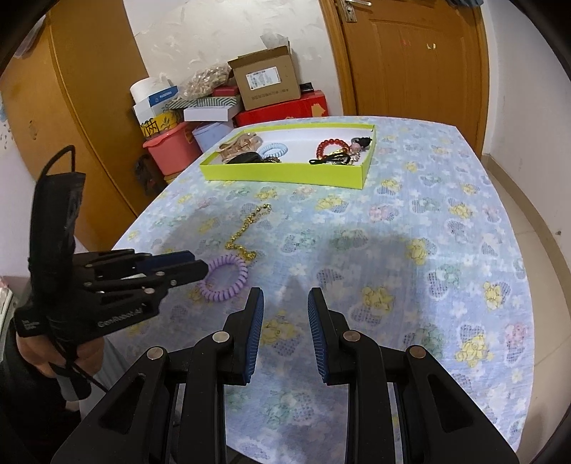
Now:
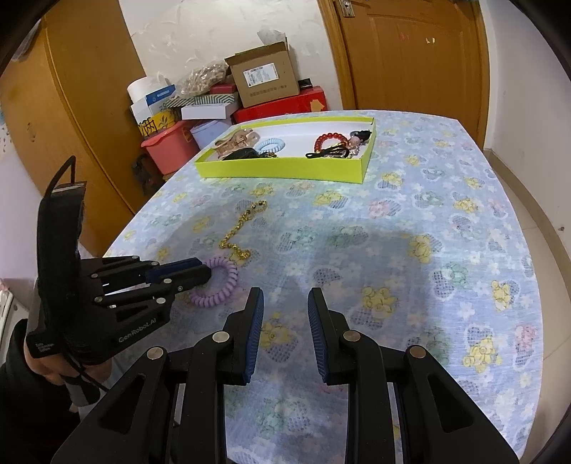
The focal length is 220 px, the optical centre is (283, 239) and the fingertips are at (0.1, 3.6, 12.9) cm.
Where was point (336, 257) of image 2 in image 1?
[337, 259]
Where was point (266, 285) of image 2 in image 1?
[272, 284]
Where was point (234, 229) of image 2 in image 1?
[239, 231]
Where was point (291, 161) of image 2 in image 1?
[294, 167]
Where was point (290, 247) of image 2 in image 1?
[294, 249]
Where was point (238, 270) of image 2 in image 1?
[247, 269]
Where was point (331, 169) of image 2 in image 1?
[332, 174]
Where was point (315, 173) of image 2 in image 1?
[317, 178]
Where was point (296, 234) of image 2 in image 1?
[300, 237]
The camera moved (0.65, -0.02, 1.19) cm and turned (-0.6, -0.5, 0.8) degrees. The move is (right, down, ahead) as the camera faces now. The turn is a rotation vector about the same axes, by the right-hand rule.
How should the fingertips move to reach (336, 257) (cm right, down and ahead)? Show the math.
In image 1: (337, 259)
Lens distortion: small
Corrected for the turn = (337, 259) rotated by (0.6, 0.5, -0.8) degrees = (339, 256)
Shift in x = 339 − 336 = 3 px, too small to triangulate
Depth by eye ≈ 18.3 cm
Right of the camera = (x − centre x) × depth / focal length = (336 − 283) × 18.3 / 220 = 4.4 cm
Down from the camera = (y − centre y) × depth / focal length = (257 − 239) × 18.3 / 220 = 1.5 cm
Offset = (right, down, depth) − fingertips = (4.4, 1.5, 18.3) − (0.1, 3.6, 12.9) = (4.3, -2.1, 5.4) cm
Would closing now pinch that exact spot? no
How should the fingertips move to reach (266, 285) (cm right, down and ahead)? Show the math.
In image 1: (272, 284)
Lens distortion: small
Corrected for the turn = (272, 284) rotated by (0.6, 0.5, -0.8) degrees = (275, 282)
Shift in x = 275 − 266 = 9 px, too small to triangulate
Depth by eye ≈ 18.3 cm
Right of the camera = (x − centre x) × depth / focal length = (266 − 283) × 18.3 / 220 = -1.4 cm
Down from the camera = (y − centre y) × depth / focal length = (285 − 239) × 18.3 / 220 = 3.8 cm
Offset = (right, down, depth) − fingertips = (-1.4, 3.8, 18.3) − (0.1, 3.6, 12.9) = (-1.5, 0.2, 5.4) cm
Would closing now pinch that exact spot? no
